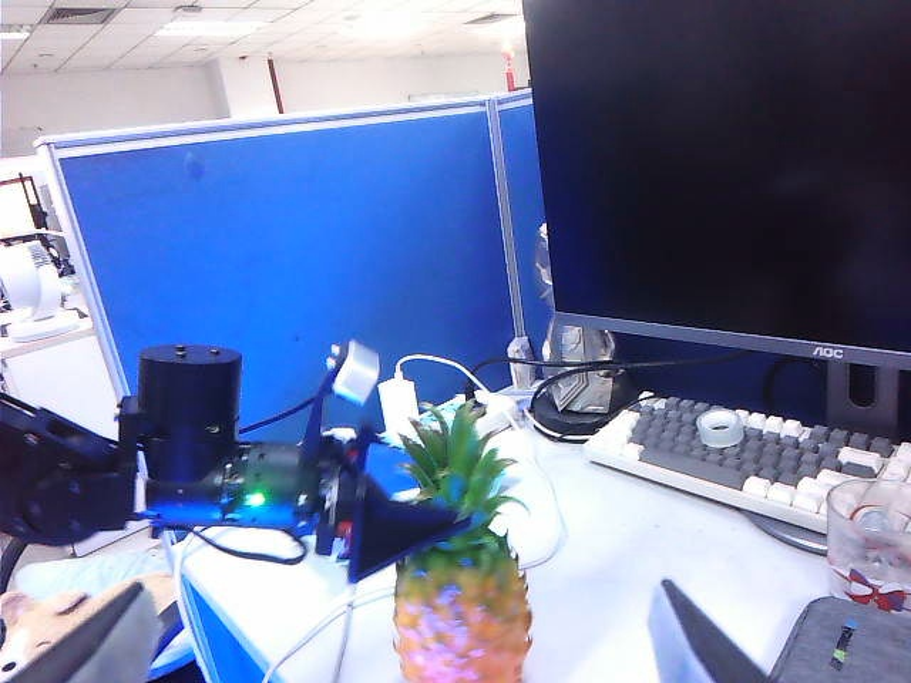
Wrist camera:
Query: Along the approach direction, how far must the gripper still advance to reach the pineapple @ (463,612)? Use a full sentence.
Result: Only counting the approach direction, the pineapple @ (463,612) is forward of the fingertip plane by 22.0 centimeters.
Query: Up or down relative to the camera picture to get the arm pointing at the pineapple @ (463,612)? Use a full sentence.
Result: Aiming the end effector at the pineapple @ (463,612) requires, in the camera image, a move down.
Query: How far is the pineapple @ (463,612) displaced sideways from the gripper fingers? Use a full sentence.
Result: The off-center distance of the pineapple @ (463,612) from the gripper centerline is 0.4 centimeters to the right.
